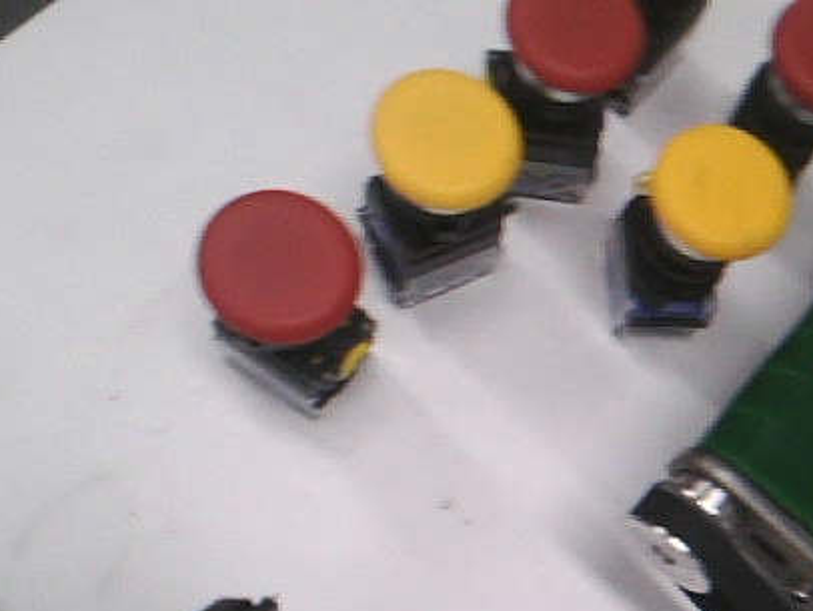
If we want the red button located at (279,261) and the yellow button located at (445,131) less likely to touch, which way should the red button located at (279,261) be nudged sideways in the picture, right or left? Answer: left
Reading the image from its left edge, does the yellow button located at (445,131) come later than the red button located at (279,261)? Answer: yes
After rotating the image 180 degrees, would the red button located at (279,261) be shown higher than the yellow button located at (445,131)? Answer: yes
